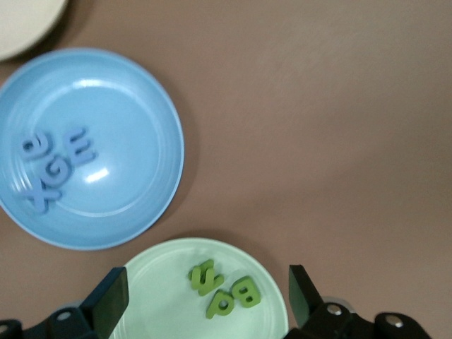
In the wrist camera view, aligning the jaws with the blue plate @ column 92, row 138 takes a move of 0.133 m to the left and 0.079 m up.
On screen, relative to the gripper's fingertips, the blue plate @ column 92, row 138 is higher.
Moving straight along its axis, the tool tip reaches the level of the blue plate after 0.138 m.
